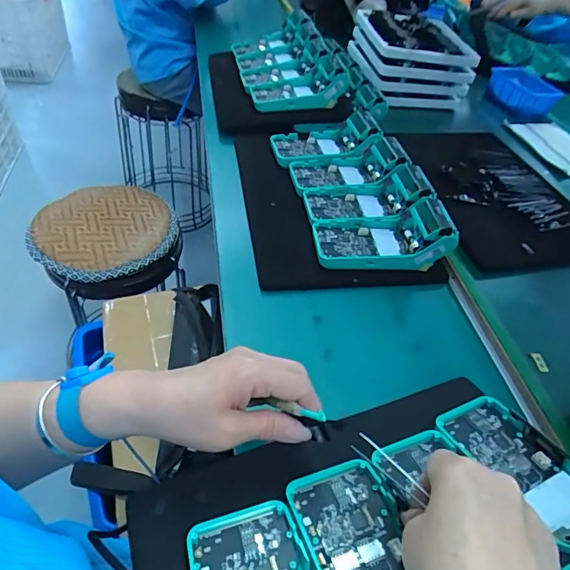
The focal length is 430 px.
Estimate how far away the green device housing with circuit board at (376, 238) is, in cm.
56.7
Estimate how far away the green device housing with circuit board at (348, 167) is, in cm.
66.7
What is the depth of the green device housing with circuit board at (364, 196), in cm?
61.4
